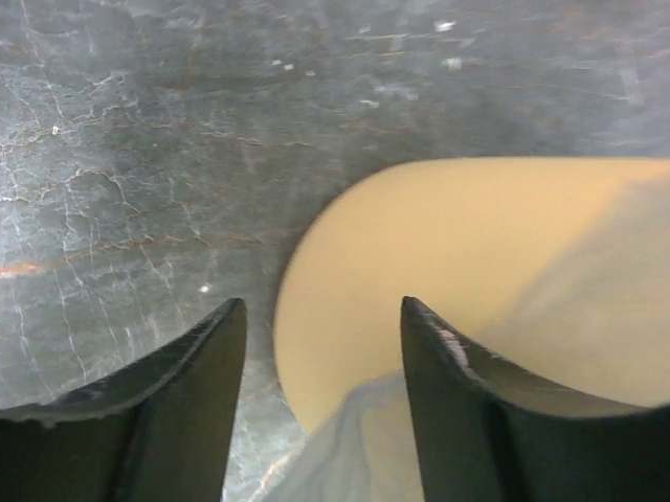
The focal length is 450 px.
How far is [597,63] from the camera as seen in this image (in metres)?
0.387

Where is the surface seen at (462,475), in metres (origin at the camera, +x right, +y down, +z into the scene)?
(0.023, 0.041, 0.082)

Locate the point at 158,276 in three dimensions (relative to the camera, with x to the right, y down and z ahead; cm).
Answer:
(-9.4, 1.4, 23.8)

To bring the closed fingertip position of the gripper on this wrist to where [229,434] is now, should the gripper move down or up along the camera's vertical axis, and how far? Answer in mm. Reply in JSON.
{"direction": "down", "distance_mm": 31}

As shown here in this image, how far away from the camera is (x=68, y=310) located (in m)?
0.219

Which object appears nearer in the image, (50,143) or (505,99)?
(50,143)

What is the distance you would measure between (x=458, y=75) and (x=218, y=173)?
18.1cm

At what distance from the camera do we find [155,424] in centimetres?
7.0

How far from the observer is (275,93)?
0.818ft

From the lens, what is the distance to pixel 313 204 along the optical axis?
0.276m

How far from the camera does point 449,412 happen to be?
89 millimetres

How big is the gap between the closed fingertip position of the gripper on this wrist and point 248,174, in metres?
0.127

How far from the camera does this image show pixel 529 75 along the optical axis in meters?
0.349

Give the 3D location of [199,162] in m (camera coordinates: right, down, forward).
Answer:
(-0.071, -0.046, 0.236)

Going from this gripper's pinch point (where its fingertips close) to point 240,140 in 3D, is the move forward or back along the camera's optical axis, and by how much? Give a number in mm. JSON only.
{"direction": "forward", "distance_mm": 96}

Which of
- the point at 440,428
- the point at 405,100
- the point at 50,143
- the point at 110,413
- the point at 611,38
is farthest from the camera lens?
the point at 611,38

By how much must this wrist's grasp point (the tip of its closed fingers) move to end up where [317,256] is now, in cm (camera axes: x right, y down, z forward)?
(-0.5, -1.6, 10.8)

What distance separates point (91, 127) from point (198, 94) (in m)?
0.053

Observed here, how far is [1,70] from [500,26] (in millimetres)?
304

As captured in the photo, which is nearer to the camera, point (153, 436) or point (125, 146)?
point (153, 436)

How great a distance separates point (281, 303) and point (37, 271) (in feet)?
0.416

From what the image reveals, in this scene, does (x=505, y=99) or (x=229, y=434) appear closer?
(x=229, y=434)

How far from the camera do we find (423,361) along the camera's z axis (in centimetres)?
11.1

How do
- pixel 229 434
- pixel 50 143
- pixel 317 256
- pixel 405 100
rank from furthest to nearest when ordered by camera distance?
pixel 405 100 → pixel 317 256 → pixel 50 143 → pixel 229 434

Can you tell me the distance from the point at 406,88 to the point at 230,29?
0.118 meters

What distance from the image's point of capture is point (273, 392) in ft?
0.955

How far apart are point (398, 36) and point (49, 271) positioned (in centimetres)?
23.7
